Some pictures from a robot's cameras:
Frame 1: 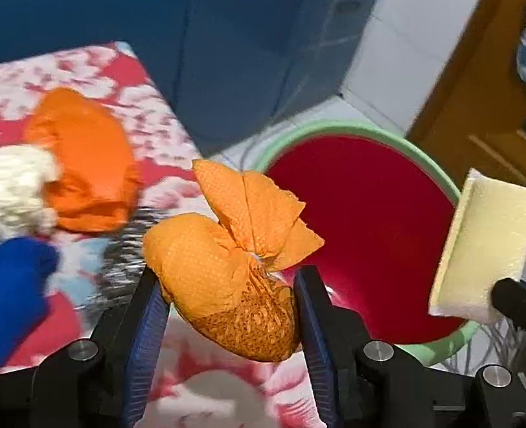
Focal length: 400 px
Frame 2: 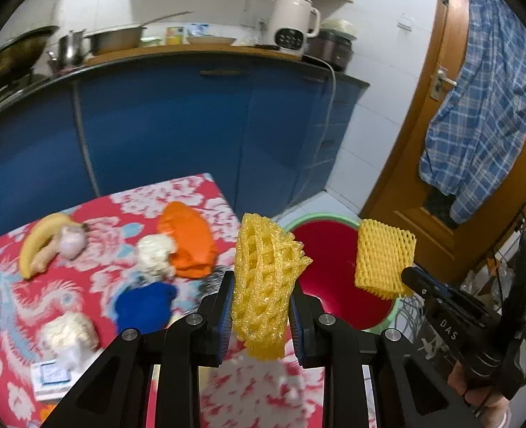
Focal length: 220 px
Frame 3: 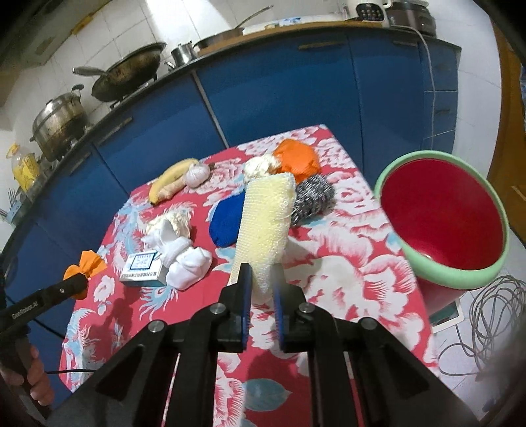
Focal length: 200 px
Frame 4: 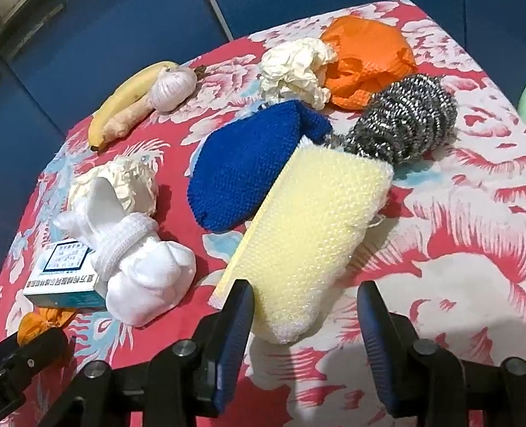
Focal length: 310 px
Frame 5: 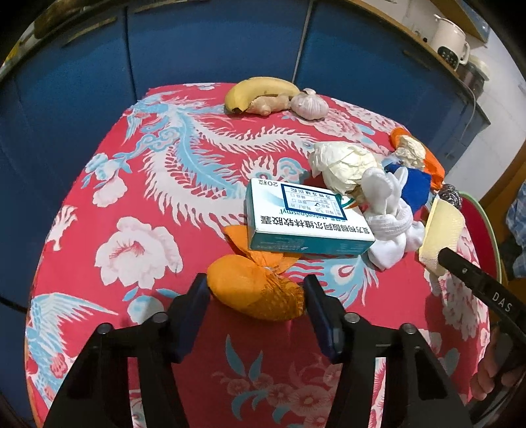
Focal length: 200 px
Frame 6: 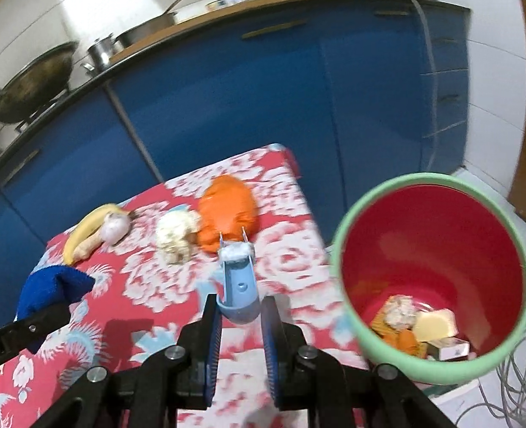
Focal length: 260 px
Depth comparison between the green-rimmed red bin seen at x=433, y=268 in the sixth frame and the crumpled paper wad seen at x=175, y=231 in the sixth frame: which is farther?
The green-rimmed red bin
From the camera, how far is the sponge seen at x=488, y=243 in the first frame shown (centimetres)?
21.3 cm
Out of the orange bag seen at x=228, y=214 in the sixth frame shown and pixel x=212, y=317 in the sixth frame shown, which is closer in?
Pixel x=212, y=317 in the sixth frame shown
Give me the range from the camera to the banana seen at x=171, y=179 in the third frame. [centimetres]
41.2 cm
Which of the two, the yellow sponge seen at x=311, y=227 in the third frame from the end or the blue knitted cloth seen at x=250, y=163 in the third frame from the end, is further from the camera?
The blue knitted cloth
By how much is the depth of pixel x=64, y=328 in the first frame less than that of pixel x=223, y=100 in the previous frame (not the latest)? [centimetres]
6.8 cm
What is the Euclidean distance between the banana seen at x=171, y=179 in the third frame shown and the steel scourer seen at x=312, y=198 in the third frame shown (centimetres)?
33.2 cm
